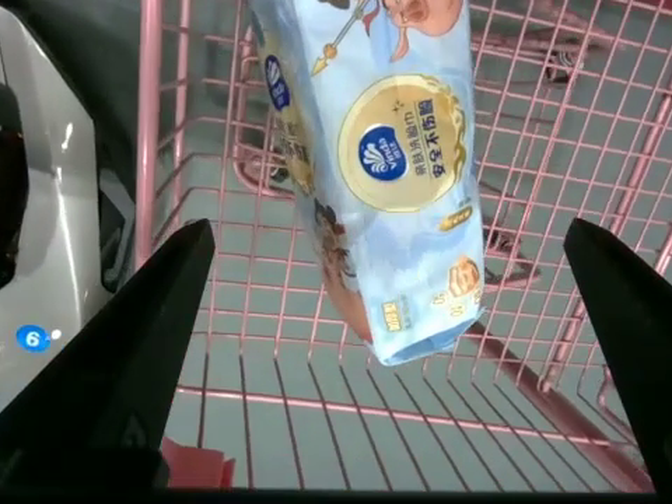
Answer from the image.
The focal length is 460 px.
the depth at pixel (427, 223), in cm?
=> The depth is 20.2 cm.
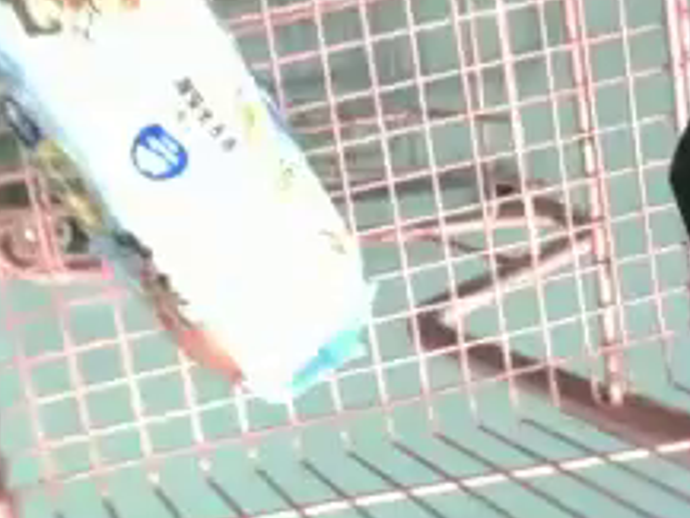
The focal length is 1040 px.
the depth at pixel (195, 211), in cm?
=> The depth is 37.9 cm.
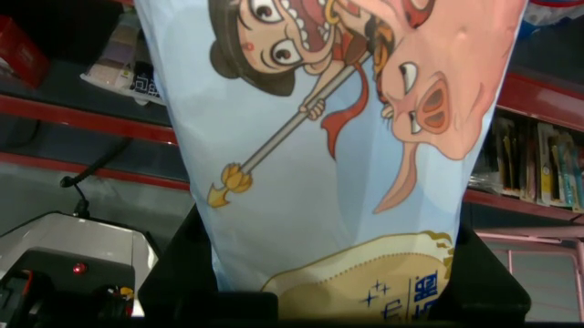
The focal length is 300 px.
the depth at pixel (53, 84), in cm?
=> The depth is 58.4 cm.
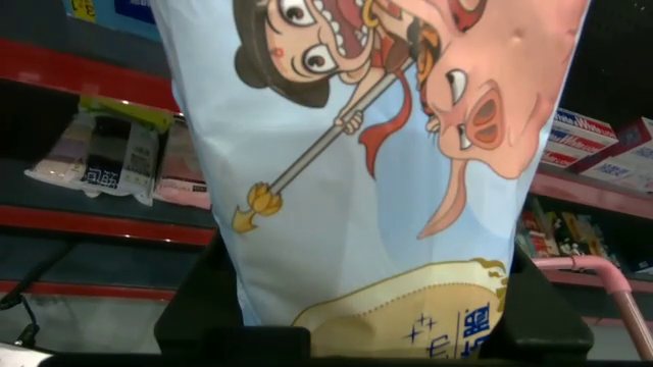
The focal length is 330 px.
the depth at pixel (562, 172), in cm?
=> The depth is 55.5 cm.
